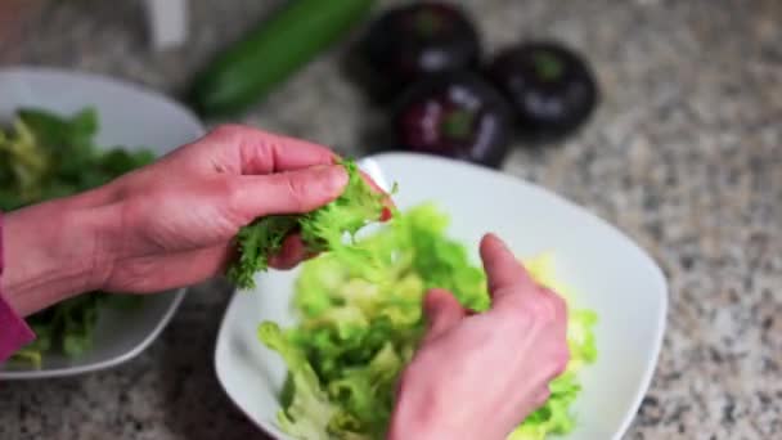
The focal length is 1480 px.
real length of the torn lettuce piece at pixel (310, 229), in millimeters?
About 90 millimeters.
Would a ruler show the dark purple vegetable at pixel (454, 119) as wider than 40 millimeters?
Yes.
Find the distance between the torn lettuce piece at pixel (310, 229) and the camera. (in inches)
29.5 inches, roughly.
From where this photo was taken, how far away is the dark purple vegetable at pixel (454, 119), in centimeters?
Somewhere near 96.8 centimeters.
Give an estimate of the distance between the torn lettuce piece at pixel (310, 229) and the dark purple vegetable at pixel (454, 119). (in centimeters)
About 24.4 centimeters, straight-line.
